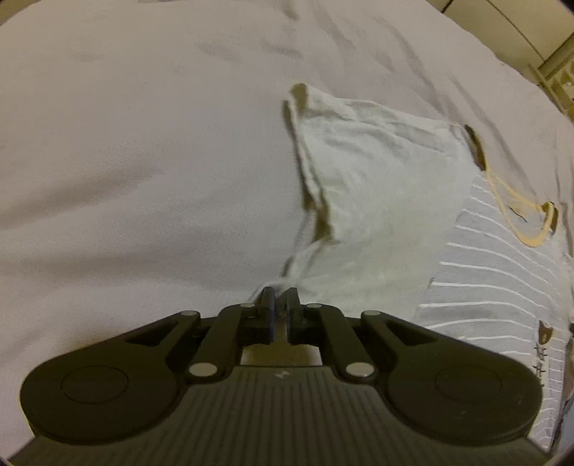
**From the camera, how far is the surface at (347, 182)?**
Roughly 174 mm.

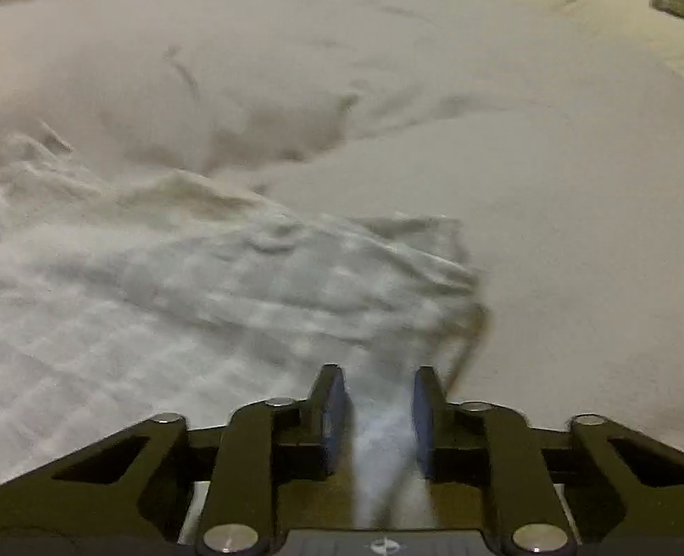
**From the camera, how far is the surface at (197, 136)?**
Roughly 350 mm.

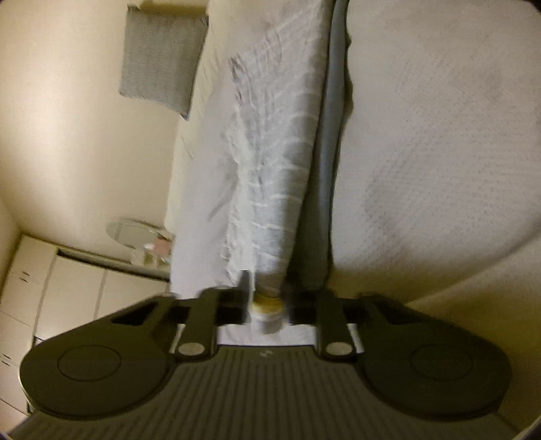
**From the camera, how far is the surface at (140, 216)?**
Roughly 1137 mm.

